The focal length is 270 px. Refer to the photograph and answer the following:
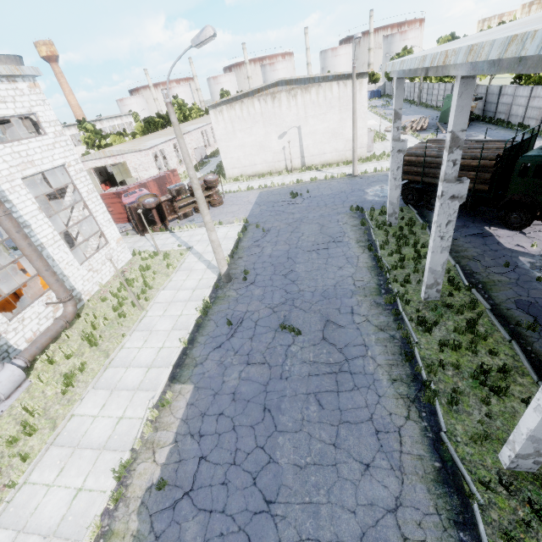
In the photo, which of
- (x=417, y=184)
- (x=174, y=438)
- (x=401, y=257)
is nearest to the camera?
(x=174, y=438)

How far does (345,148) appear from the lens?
97.3ft

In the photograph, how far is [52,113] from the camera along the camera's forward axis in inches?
584

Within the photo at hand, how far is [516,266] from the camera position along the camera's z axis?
11.9 metres

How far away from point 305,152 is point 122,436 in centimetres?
2990

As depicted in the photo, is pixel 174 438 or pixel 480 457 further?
pixel 174 438

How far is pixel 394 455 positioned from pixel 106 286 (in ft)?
56.6

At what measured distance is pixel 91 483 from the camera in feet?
25.4

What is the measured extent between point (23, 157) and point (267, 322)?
14.3m

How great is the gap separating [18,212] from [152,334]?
863 centimetres

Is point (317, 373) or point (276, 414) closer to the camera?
point (276, 414)

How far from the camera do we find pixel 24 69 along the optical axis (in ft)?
43.8

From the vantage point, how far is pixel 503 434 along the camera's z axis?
22.7ft

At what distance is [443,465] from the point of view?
663 centimetres

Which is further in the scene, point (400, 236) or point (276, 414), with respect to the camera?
point (400, 236)

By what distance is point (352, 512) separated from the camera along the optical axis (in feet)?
20.4

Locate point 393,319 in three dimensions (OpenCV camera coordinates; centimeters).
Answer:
(482, 192, 1066)

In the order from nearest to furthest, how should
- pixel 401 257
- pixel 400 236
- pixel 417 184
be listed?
pixel 401 257, pixel 400 236, pixel 417 184

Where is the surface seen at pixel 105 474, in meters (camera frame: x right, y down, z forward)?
(-4.80, 5.91, 7.86)

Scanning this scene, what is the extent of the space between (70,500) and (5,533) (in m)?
1.55

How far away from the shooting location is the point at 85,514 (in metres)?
7.14

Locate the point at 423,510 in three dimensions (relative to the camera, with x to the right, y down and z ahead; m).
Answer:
(3.39, 5.33, 6.04)

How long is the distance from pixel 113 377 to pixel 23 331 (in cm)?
574
